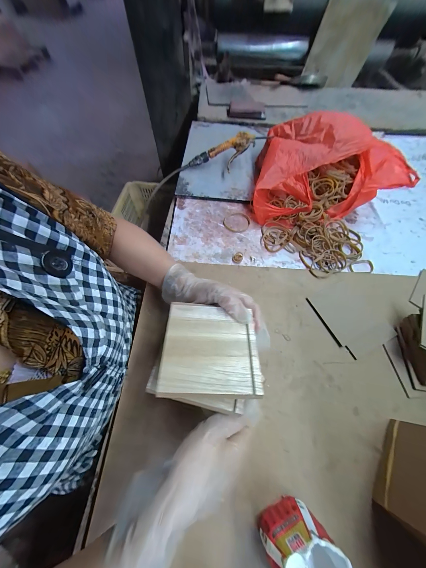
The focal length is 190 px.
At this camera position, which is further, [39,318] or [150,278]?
[150,278]

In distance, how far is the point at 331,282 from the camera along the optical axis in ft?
1.294

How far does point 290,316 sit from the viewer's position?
363 millimetres

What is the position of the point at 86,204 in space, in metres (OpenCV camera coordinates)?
(-0.183, -0.114, 0.267)

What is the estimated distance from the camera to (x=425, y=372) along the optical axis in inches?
11.96

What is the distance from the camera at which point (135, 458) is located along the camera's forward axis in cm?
24.9

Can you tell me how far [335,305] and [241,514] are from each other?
35.2cm

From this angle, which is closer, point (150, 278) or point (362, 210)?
point (150, 278)

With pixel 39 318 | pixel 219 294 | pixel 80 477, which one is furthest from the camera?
pixel 80 477

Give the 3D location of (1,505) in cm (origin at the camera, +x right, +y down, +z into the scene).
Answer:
(-14.6, 15.3, 12.8)

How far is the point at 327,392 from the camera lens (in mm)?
307

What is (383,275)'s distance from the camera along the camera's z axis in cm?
41.8

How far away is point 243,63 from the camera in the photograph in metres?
0.802

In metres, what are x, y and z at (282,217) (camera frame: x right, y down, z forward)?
(0.180, -0.170, 0.477)

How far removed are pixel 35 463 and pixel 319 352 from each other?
1.255ft

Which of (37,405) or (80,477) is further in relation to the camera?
(80,477)

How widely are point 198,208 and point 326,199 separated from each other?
329 mm

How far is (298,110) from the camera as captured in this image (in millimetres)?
778

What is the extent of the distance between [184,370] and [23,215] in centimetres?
20.2

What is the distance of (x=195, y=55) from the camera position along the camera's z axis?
796 mm

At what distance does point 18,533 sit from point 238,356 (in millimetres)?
870

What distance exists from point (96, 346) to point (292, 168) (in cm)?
55.2

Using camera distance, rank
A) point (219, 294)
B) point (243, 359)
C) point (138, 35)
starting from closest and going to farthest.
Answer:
point (243, 359)
point (219, 294)
point (138, 35)
